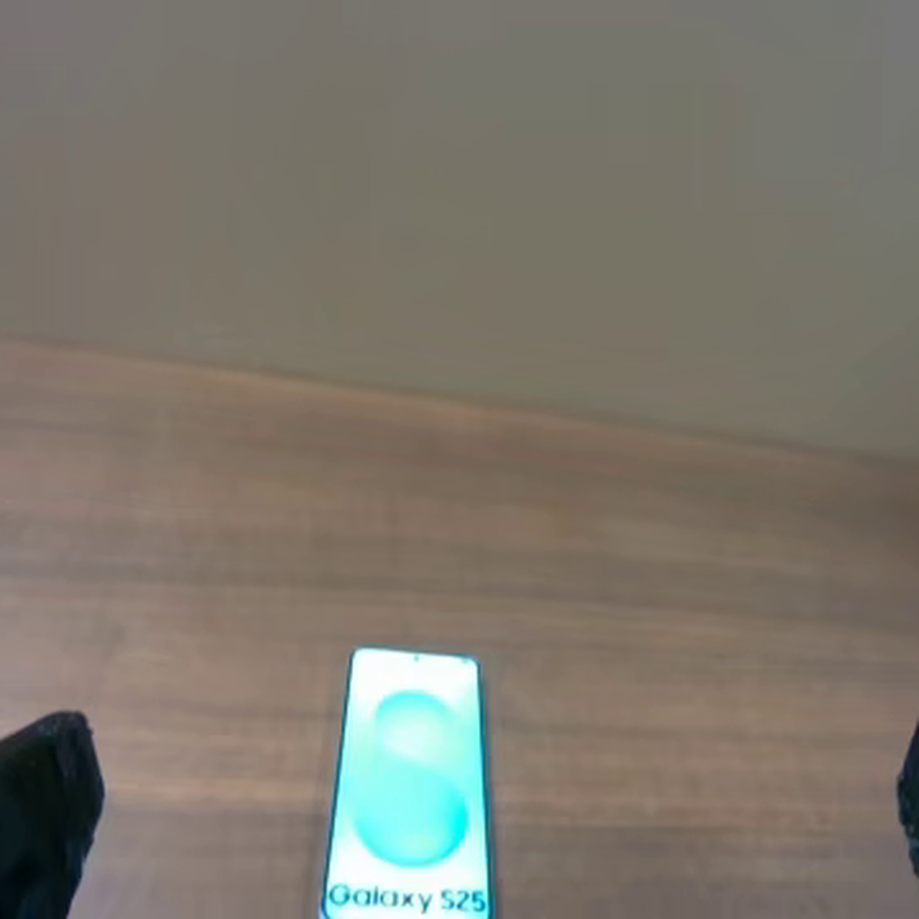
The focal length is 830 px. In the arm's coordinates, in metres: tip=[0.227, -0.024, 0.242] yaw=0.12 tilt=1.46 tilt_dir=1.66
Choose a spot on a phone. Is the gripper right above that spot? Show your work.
Phone: pixel (407, 866)
Where the gripper would land: below the picture
Gap right in the picture ≈ 0.016 m
Gap up in the picture ≈ 0.134 m
Picture right, in the arm's axes = (cos(yaw), sin(yaw)) = (cos(0.12), sin(0.12)) = (0.993, 0.120)
Picture up, in the arm's axes = (-sin(yaw), cos(yaw)) = (-0.120, 0.993)
Move = gap right · picture right + gap up · picture up = 0.016 · (0.993, 0.120) + 0.134 · (-0.120, 0.993) = (0.000, 0.135) m
New position = tip + move = (0.227, -0.024) + (0.000, 0.135) = (0.227, 0.111) m
Length of the move = √(0.000² + 0.135²) = 0.135 m
Lined up (within 0.02 m)? 0.135 ≥ 0.02, so no
